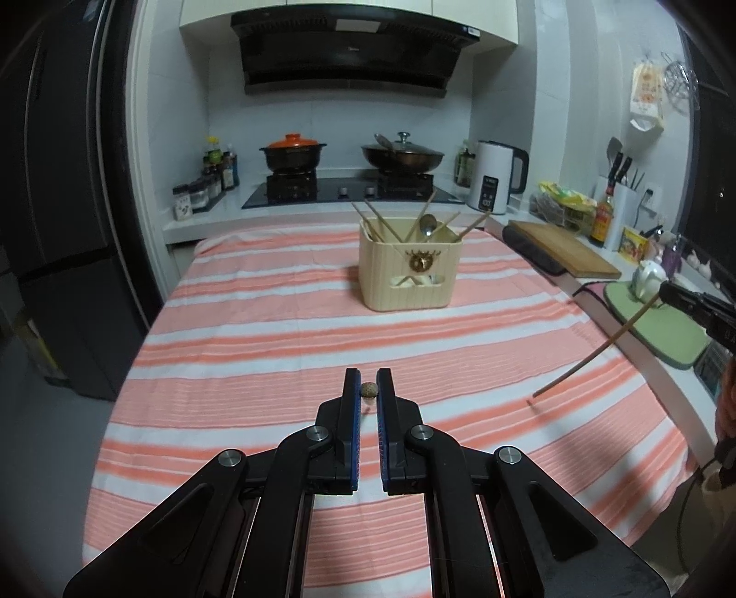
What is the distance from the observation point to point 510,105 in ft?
2.770

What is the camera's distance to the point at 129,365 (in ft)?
2.802

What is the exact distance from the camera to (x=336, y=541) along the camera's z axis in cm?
19.2

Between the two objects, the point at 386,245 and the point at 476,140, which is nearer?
the point at 386,245

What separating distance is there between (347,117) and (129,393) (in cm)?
129.7

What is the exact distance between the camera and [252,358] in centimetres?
38.1

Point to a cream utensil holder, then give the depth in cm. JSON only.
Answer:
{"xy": [411, 269], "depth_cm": 44.6}

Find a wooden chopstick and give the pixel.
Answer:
(368, 389)

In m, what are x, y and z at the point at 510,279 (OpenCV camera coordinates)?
(0.333, -0.057, 0.594)

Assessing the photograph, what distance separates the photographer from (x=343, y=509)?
221 mm

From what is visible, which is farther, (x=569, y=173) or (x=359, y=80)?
(x=359, y=80)

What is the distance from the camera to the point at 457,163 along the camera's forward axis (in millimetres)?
1256

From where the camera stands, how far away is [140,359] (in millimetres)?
351

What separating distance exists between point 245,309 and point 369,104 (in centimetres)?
112.9

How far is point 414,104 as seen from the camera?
1.098 metres

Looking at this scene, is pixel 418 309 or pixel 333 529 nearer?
pixel 333 529

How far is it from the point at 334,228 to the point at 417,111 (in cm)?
87.8

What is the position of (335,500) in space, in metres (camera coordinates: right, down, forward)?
(-0.030, 0.191, 0.228)

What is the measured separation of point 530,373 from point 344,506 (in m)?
0.320
